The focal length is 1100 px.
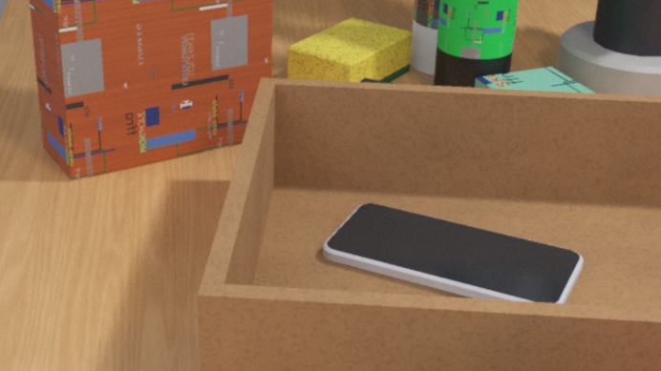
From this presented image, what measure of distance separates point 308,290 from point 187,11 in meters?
0.304

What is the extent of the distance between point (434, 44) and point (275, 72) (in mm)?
134

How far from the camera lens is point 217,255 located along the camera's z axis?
51.2cm

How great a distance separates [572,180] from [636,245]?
66 millimetres

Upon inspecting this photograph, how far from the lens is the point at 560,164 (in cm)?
71.9

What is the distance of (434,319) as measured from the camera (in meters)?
0.481

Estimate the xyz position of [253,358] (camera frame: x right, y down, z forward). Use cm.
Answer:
(-3.5, 7.8, 49.5)

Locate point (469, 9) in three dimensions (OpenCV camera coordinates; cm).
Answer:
(10.5, -13.4, 83.9)

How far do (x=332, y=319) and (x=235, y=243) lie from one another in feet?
0.231

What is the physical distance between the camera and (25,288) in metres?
0.618

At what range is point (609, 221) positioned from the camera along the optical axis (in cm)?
70.6

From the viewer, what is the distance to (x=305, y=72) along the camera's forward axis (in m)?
0.880

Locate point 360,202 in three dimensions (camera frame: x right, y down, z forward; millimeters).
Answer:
(19, 11, 717)

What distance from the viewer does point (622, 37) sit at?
0.886 metres

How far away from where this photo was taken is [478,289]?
615 millimetres

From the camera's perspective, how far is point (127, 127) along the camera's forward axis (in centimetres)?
74.2

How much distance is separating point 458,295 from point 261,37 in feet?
0.826
